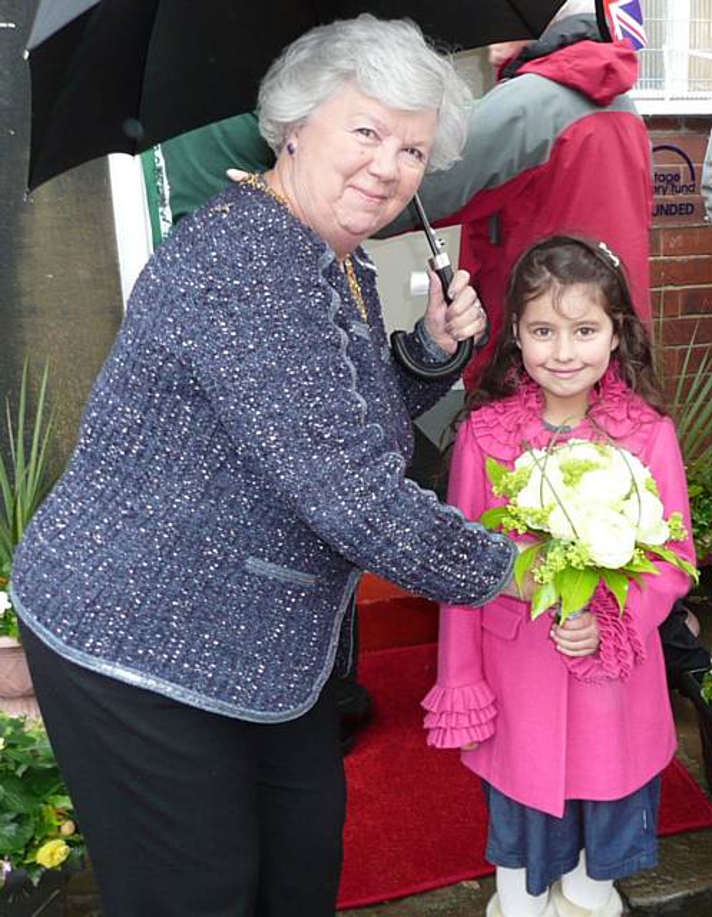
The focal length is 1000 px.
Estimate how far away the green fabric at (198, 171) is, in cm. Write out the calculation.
Edges: (147, 200), (258, 125)
Physical size ≈ 27.5 cm
Size in the image = sqrt((258 - 147)^2 + (200 - 125)^2) = 134 px
Depth = focal length * physical size / size in the image = 1000 * 27.5 / 134 = 205.2 cm
